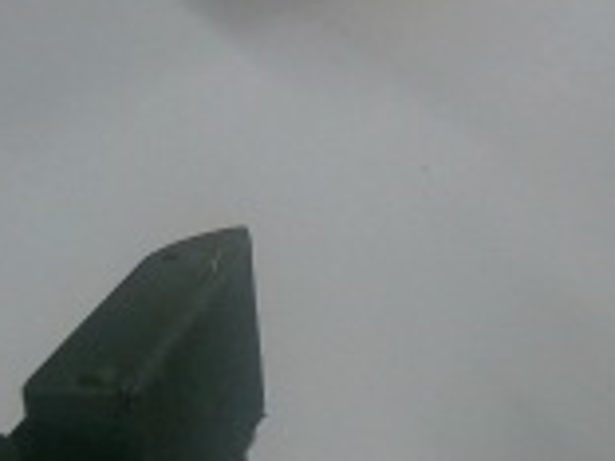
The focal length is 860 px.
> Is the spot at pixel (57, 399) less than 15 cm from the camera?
Yes
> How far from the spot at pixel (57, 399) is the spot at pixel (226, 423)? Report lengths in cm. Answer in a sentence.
The 3D distance between the spot at pixel (226, 423) and the spot at pixel (57, 399) comes to 2.3 cm.
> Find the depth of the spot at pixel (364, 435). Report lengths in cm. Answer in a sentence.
The distance between the lens and the spot at pixel (364, 435) is 17.3 cm.
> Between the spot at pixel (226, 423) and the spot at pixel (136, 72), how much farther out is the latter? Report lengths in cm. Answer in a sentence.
Taking the spot at pixel (226, 423) as the reference, the spot at pixel (136, 72) is farther away by 16.8 cm.
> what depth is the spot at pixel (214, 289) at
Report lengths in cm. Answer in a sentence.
The camera's distance to the spot at pixel (214, 289) comes out to 9.2 cm.
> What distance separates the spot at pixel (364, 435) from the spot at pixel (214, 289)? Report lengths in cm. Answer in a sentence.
The straight-line distance between the spot at pixel (364, 435) and the spot at pixel (214, 289) is 9.1 cm.
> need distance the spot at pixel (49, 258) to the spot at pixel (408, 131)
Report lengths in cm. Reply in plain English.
Straight-line distance, the spot at pixel (49, 258) to the spot at pixel (408, 131): 9.4 cm.
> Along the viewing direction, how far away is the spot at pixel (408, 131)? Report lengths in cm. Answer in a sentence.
The camera sees the spot at pixel (408, 131) at a depth of 21.7 cm.
